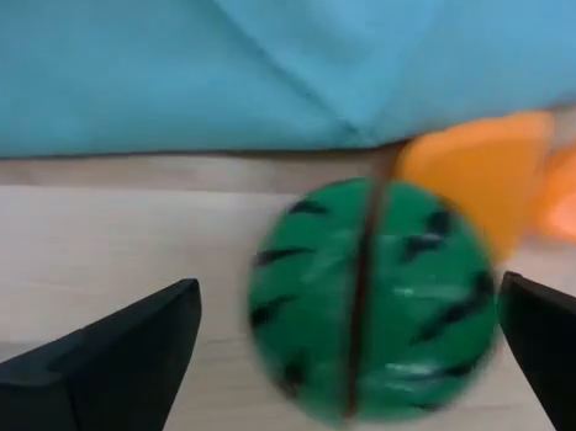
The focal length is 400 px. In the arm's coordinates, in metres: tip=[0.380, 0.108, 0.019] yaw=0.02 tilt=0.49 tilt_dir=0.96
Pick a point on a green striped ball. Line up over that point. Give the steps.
Green striped ball: pixel (368, 301)
Going straight down, the gripper lands at: (346, 293)
Offset right in the picture ~ -0.004 m
Offset up in the picture ~ 0.002 m
Picture right, in the arm's axes = (cos(yaw), sin(yaw)) = (cos(0.02), sin(0.02)) = (1.000, 0.020)
Picture up, in the arm's axes = (-sin(yaw), cos(yaw)) = (-0.020, 1.000)
Move = offset right * picture right + offset up * picture up = -0.004 * (1.000, 0.020) + 0.002 * (-0.020, 1.000) = (-0.004, 0.002) m
Goal = tip + move = (0.380, 0.108) + (-0.004, 0.002) = (0.376, 0.110) m
Distance to move = sqrt((-0.004)**2 + 0.002**2) = 0.004 m
Already lined up (within 0.02 m)? 0.004 < 0.02, so yes
